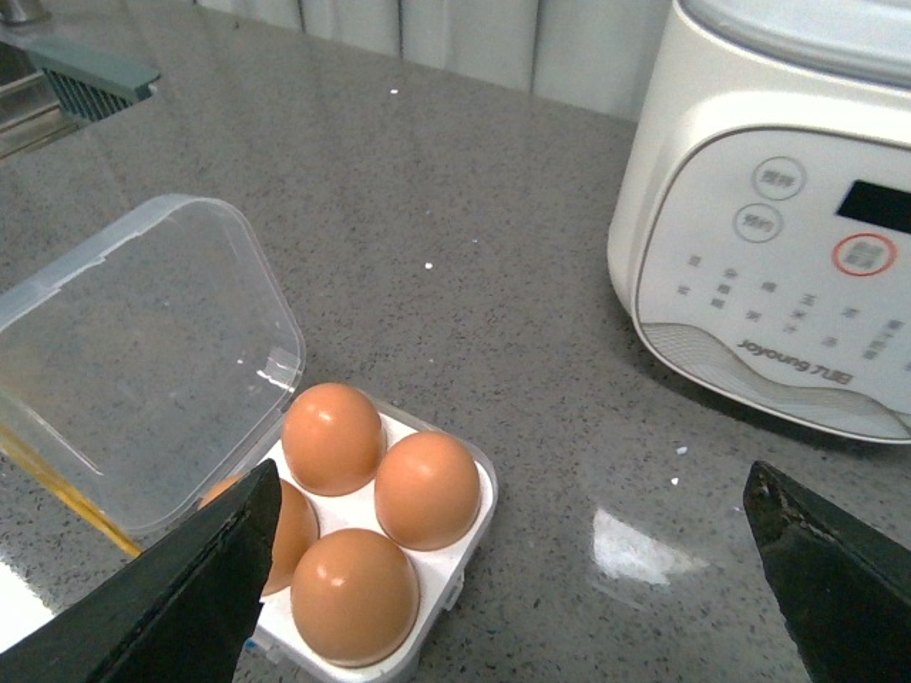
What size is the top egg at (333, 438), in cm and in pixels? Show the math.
Physical span: about 4.6 cm
Opposite edges: (318, 384), (348, 493)
Span in the image = sqrt((348 - 318)^2 + (493 - 384)^2) = 113 px
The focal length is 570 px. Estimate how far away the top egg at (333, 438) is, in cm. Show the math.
Distance = focal length * physical span / span in the image = 570 * 4.6 / 113 = 23.2 cm
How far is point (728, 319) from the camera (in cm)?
24.3
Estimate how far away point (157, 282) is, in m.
0.196
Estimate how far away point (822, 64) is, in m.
0.180
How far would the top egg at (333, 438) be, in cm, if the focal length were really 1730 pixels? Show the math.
Distance = focal length * physical span / span in the image = 1730 * 4.6 / 113 = 70.4 cm
